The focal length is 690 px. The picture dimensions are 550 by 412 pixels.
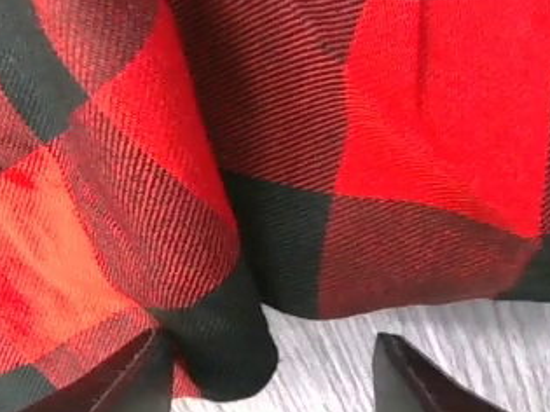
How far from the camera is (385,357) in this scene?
0.415 ft

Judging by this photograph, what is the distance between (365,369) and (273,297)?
45 mm

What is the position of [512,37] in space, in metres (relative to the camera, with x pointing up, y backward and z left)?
(0.026, -0.107, -0.036)

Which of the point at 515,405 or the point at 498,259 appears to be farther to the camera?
the point at 515,405

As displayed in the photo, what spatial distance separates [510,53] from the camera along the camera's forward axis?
10.8cm

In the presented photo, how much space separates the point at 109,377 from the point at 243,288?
0.03 m

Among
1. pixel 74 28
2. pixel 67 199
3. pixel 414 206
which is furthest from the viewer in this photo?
pixel 67 199

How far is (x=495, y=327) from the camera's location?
0.504 feet

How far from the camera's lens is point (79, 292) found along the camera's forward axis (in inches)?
5.97

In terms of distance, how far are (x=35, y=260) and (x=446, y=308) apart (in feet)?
0.30

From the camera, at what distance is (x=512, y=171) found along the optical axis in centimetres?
11.7

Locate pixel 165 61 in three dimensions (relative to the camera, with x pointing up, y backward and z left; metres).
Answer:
(0.021, -0.105, 0.017)

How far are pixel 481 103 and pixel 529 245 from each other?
3.0 cm

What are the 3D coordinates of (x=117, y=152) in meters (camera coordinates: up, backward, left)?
(0.008, -0.108, 0.025)

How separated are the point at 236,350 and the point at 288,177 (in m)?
0.04

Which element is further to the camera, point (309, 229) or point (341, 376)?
point (341, 376)

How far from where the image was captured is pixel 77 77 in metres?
0.10

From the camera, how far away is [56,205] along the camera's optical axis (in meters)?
0.15

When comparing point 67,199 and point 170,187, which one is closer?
point 170,187

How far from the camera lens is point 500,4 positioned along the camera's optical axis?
0.10 meters

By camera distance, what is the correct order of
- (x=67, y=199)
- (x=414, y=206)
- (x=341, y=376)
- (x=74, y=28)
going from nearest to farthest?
(x=74, y=28), (x=414, y=206), (x=67, y=199), (x=341, y=376)

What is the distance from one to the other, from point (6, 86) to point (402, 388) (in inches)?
3.64

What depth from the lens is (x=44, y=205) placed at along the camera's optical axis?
0.15m
